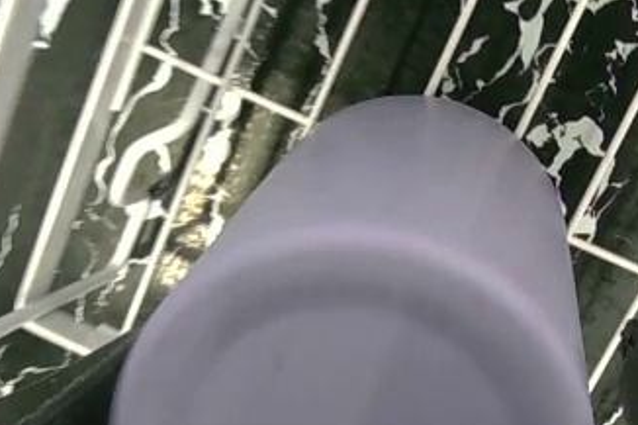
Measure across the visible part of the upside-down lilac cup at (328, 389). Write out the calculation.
Actual size ≈ 5.8 cm
Endpoints: (110, 417), (584, 358)
Size in the image = √((584 - 110)² + (417 - 358)²) = 478 px
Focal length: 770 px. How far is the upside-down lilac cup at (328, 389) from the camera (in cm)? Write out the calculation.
Depth = focal length · actual size / size in the image = 770 · 5.8 / 478 = 9.3 cm
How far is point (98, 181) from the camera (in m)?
0.269
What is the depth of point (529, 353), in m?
0.088
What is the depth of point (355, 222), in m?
0.090
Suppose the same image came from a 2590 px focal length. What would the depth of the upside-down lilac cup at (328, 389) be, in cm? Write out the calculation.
Depth = focal length · actual size / size in the image = 2590 · 5.8 / 478 = 31.4 cm
